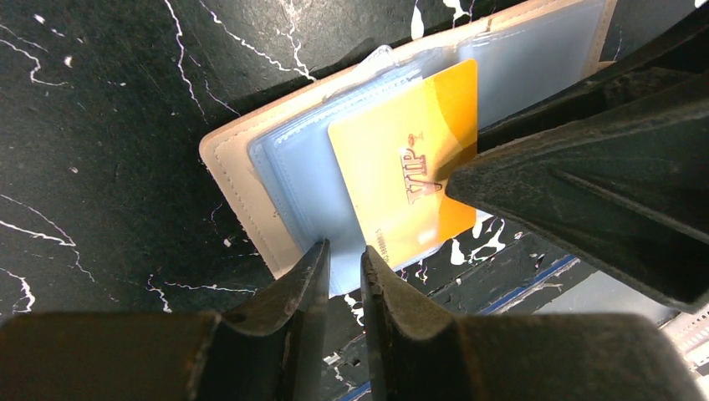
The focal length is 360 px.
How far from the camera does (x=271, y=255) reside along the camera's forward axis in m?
0.140

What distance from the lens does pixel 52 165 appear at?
9.5 cm

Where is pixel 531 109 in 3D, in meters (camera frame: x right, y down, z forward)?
(0.067, -0.035, 0.132)

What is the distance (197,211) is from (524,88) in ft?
0.437

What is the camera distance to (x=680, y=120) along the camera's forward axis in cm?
8.8

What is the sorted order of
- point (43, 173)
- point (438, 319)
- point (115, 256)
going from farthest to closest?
point (115, 256), point (43, 173), point (438, 319)

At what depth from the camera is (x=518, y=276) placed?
0.263m

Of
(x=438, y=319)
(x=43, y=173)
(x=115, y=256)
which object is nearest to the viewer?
(x=438, y=319)

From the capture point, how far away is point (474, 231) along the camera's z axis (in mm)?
201

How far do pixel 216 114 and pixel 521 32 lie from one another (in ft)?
0.358

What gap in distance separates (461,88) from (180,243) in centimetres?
11.1

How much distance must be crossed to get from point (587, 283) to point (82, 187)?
388 millimetres

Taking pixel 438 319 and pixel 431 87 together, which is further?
pixel 431 87

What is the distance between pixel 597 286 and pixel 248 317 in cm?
39.5

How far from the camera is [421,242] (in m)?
0.167

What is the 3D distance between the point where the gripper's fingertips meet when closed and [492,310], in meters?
0.183

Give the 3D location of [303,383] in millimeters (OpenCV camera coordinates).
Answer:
(-10, 41, 82)

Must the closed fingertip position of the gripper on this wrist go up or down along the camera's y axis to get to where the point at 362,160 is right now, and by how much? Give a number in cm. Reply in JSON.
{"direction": "up", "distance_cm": 3.3}

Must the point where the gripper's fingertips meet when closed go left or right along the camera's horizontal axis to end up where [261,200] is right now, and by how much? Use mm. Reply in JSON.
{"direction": "left", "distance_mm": 27}

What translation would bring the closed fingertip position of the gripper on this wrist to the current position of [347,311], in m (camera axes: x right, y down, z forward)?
(0.002, 0.040, 0.045)

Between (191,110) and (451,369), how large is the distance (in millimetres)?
95

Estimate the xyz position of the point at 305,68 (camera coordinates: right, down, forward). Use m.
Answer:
(-0.013, -0.041, 0.108)

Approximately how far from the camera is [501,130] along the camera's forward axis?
138 millimetres

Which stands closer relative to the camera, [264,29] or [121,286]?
[264,29]

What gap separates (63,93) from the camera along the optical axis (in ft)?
0.286

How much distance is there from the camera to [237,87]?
103mm
